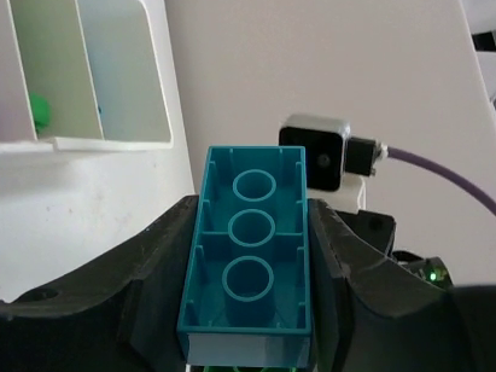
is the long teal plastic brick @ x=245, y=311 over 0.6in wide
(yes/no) Yes.
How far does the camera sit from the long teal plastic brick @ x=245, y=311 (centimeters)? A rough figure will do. About 11cm.
